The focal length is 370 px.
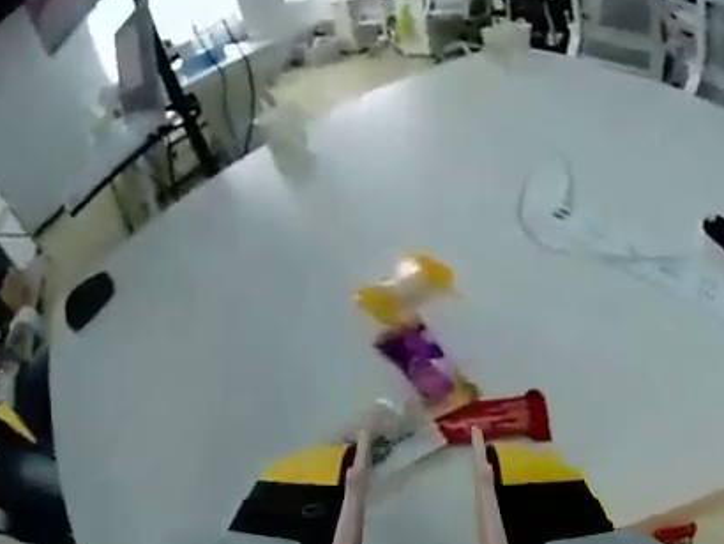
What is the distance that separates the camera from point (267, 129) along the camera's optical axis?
1.657 ft

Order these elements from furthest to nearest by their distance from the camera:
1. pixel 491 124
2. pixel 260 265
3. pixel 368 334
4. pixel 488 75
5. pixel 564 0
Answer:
pixel 564 0 → pixel 488 75 → pixel 491 124 → pixel 260 265 → pixel 368 334

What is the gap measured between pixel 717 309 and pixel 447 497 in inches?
11.07

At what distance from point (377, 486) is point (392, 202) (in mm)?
302

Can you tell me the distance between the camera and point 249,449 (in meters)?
0.260

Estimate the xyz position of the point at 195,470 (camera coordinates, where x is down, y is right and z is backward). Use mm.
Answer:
(159, -142, -255)

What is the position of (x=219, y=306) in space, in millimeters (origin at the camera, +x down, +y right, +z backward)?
(36, -151, -376)

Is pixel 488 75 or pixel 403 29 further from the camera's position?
pixel 403 29

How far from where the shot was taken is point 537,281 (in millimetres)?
298

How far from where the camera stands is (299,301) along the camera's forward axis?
1.157ft

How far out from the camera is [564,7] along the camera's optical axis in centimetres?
276.9

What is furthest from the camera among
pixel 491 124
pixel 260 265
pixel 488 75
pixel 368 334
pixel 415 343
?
pixel 488 75

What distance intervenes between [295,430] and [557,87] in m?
0.704

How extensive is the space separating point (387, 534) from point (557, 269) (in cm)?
25.6

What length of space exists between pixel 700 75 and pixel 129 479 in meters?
1.855

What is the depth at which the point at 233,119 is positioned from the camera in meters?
1.995

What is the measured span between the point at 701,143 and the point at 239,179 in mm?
746

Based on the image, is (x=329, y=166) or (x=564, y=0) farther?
(x=564, y=0)

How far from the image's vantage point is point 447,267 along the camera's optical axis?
308 mm

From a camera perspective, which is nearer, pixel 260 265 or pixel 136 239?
pixel 260 265

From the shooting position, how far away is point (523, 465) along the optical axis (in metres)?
0.085

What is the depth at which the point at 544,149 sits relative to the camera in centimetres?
43.6

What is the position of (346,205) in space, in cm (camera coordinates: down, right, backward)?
(-7.8, -1.9, -44.2)
